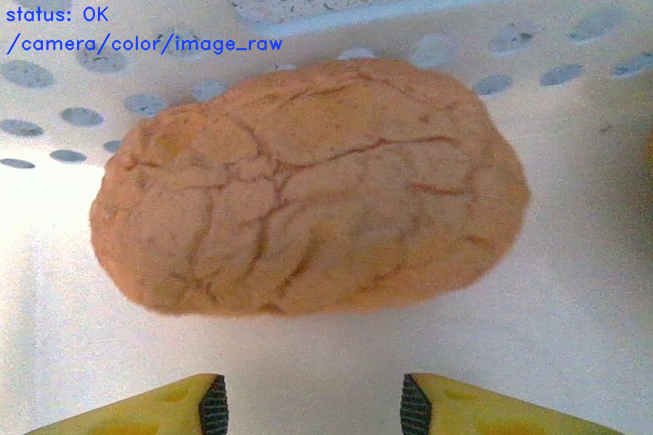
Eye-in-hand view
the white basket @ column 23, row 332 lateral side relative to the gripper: Left
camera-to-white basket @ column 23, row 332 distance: 5 inches
